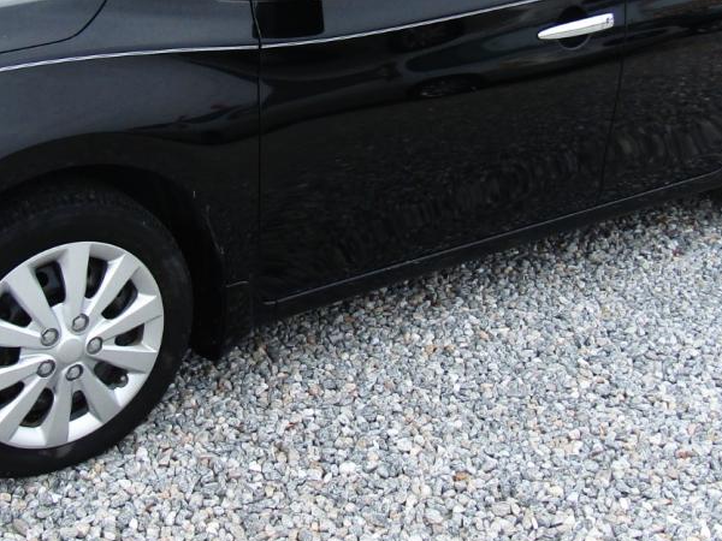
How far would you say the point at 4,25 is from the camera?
2.59 meters

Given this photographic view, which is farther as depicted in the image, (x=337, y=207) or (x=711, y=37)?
(x=711, y=37)

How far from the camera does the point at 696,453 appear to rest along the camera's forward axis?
330 cm

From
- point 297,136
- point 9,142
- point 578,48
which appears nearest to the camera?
point 9,142

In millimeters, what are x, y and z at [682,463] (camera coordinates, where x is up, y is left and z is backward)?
(-480, -805, -3248)

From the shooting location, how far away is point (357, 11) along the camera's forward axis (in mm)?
3014

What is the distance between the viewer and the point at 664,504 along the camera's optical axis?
3080 millimetres

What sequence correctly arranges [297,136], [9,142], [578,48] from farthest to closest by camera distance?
[578,48], [297,136], [9,142]

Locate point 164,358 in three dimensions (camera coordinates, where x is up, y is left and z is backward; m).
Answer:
(-0.21, 0.47, -2.97)

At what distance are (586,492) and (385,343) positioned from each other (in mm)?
780

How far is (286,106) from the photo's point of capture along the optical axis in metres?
2.93

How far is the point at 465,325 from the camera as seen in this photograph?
3757 millimetres

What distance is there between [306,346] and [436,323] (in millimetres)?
424

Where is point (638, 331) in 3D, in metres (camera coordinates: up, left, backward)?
(-0.18, -0.83, -3.85)

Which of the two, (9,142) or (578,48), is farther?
(578,48)

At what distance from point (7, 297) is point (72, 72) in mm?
505

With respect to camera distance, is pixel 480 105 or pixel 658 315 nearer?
pixel 480 105

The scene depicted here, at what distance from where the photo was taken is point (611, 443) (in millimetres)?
3291

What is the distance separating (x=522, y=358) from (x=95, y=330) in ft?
4.43

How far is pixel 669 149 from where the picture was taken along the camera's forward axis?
13.1ft

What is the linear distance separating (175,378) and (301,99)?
0.82 m

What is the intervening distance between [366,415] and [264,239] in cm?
57

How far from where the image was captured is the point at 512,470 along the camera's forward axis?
3.13 meters
